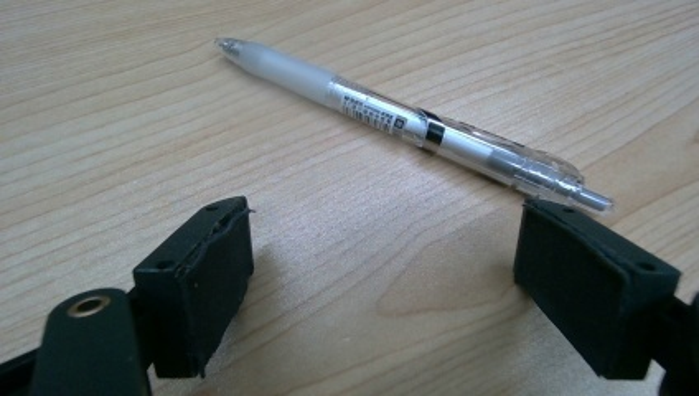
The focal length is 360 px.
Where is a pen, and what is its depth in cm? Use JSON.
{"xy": [528, 169], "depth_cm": 11.1}
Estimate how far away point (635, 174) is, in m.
0.121
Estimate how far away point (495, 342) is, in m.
0.096
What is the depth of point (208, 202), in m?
0.116
